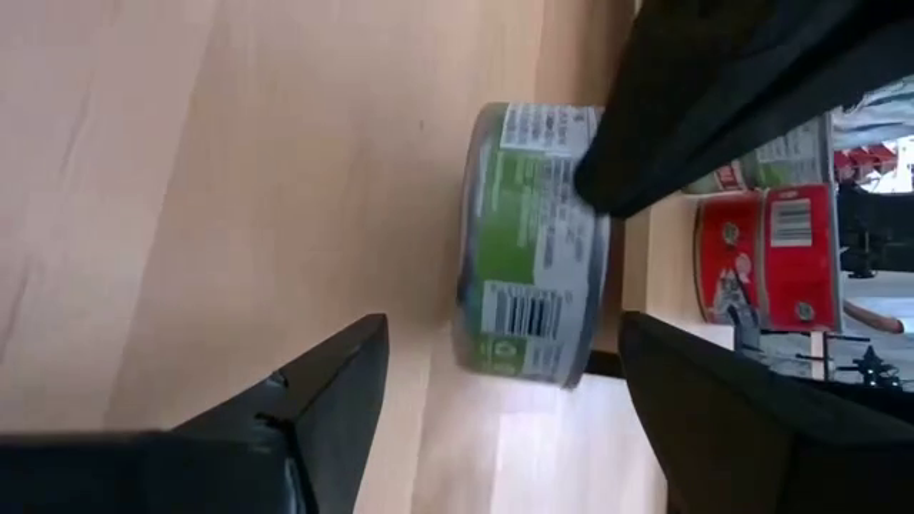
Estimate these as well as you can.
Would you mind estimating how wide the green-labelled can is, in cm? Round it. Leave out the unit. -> 4
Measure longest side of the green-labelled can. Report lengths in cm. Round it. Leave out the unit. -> 7
